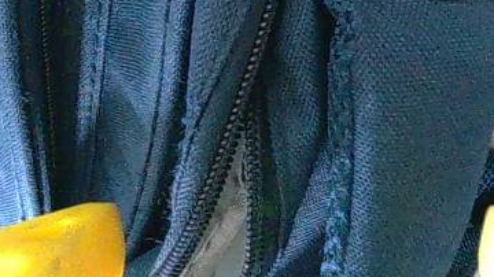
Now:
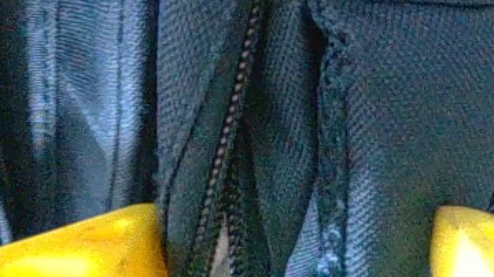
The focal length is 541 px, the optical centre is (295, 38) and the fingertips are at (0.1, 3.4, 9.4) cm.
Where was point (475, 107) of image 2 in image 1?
[463, 86]
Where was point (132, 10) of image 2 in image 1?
out of view
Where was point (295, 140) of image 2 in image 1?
[306, 105]
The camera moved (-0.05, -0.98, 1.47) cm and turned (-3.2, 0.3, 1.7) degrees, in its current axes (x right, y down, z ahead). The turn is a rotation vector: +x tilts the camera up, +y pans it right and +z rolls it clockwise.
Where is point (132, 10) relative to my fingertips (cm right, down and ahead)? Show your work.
Match in image 1: out of view, so can't triangulate
Depth by eye ≈ 8.6 cm
Right of the camera = (x - centre x) * depth / focal length = (132 - 295) * 8.6 / 541 = -2.6 cm
Down from the camera = (y - centre y) * depth / focal length = (10 - 38) * 8.6 / 541 = -0.4 cm
From the fingertips = (right, down, depth) - fingertips = (-2.6, -0.4, 8.6) - (0.1, 3.4, 9.4) = (-2.7, -3.8, -0.8) cm
If I closed now, would that point be between the fingertips? no
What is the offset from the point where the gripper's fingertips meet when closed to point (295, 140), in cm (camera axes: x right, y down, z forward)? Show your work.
Match in image 1: (306, 105)
Lens distortion: small
Corrected for the turn = (306, 105) rotated by (3.2, -0.3, -1.7) degrees = (305, 74)
Disparity in y = 74 - 140 = -66 px
Pixels from centre = 74 - 38 = 36 px
Depth = (focal length * move down - pixels from centre * move ahead) / disparity = (541 * (-0.98) - 36 * 1.47) / (-66) = (-530.18 - 52.92) / (-66) = -583.1 / (-66) = 8.8 cm
Right of the camera = (x - centre x) * depth / focal length = (295 - 295) * 8.8 / 541 = 0.0 cm
Down from the camera = (y - centre y) * depth / focal length = (140 - 38) * 8.8 / 541 = 1.7 cm
From the fingertips = (right, down, depth) - fingertips = (0.0, 1.7, 8.8) - (0.1, 3.4, 9.4) = (-0.1, -1.7, -0.6) cm
If I closed now, would that point be between the fingertips? maybe
